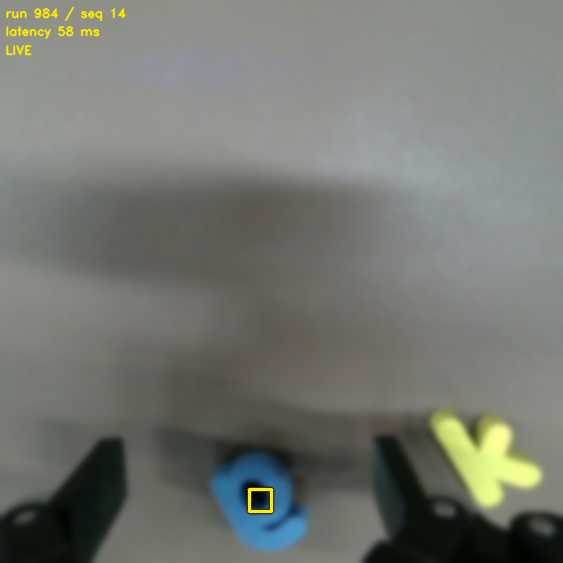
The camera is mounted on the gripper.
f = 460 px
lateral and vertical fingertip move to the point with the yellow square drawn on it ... right 0.2in; down 0.6in
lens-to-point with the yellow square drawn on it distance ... 6.1in
